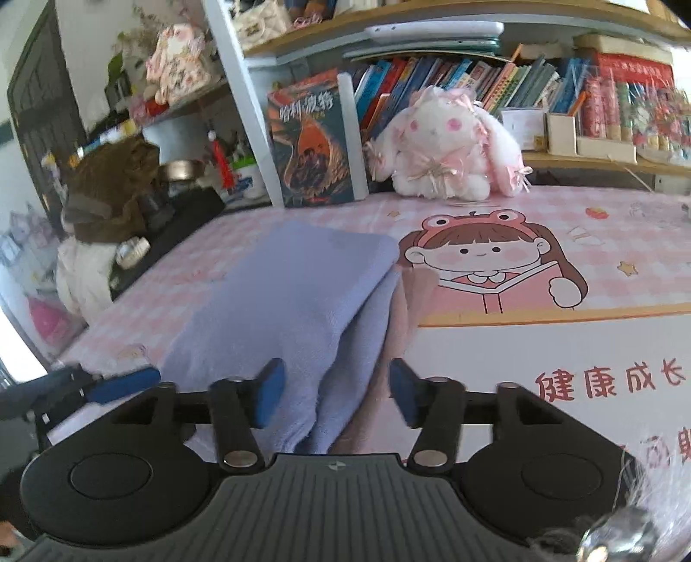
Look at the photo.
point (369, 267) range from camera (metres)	0.249
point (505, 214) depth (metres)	0.382
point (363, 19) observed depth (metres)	0.390
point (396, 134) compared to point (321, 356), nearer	point (321, 356)
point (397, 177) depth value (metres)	0.484
